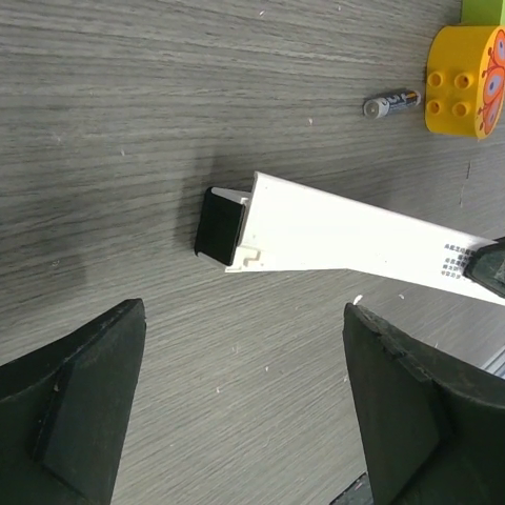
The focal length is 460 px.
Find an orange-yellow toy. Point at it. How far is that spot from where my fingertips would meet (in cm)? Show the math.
Where the fingertips would meet: at (240, 309), depth ≈ 14.9 cm
Orange-yellow toy: at (468, 58), depth ≈ 24.9 cm
Forward = object depth - fingertip depth = 24.9 - 14.9 = 10.0 cm
Right of the fingertips ≈ 12.4 cm
Down from the fingertips ≈ -12.6 cm
Straight-line distance = √(forward² + right² + down²) = √(10.0² + 12.4² + (-12.6)²) = 20.3 cm
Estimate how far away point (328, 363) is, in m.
0.30
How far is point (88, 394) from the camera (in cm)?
9.9
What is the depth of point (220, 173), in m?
0.18
